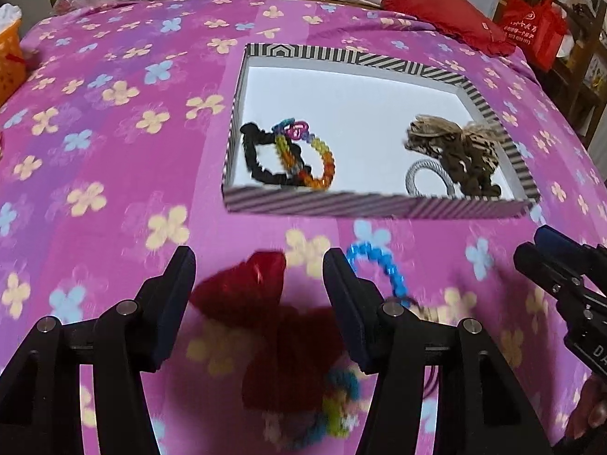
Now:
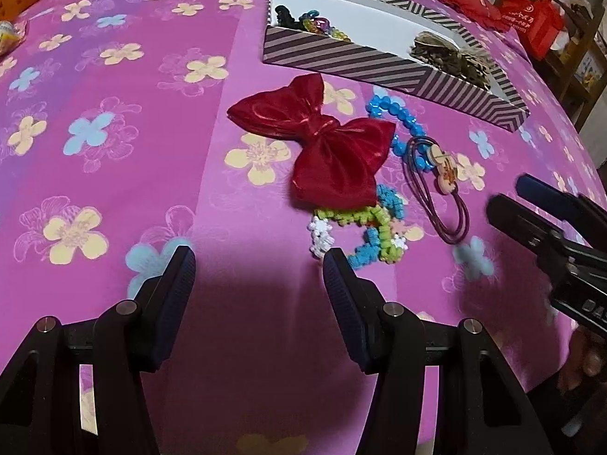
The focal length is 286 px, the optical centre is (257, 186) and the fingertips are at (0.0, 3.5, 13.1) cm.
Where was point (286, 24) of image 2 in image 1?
[254, 155]
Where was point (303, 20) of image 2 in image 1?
[275, 134]
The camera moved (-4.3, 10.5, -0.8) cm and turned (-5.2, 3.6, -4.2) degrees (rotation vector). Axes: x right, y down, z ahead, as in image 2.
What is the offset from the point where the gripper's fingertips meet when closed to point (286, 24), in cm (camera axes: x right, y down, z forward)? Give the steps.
In image 1: (254, 155)
Lens distortion: too large to triangulate
Depth by eye ≈ 25.5 cm
Right of the camera ≈ 3.0 cm
Down from the camera ≈ -16.4 cm
From the fingertips = (right, down, depth) − fingertips = (3.0, -16.4, 25.5) − (0.0, 3.5, 13.1) = (3.0, -19.9, 12.4) cm
Would closing now pinch that exact spot? no
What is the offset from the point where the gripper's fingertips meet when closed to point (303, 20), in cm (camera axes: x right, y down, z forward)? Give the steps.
In image 1: (275, 134)
Lens distortion: too large to triangulate
Depth by eye ≈ 25.7 cm
Right of the camera ≈ 4.8 cm
Down from the camera ≈ -17.2 cm
From the fingertips = (right, down, depth) − fingertips = (4.8, -17.2, 25.7) − (0.0, 3.5, 13.1) = (4.8, -20.7, 12.6) cm
Would closing now pinch that exact spot? no
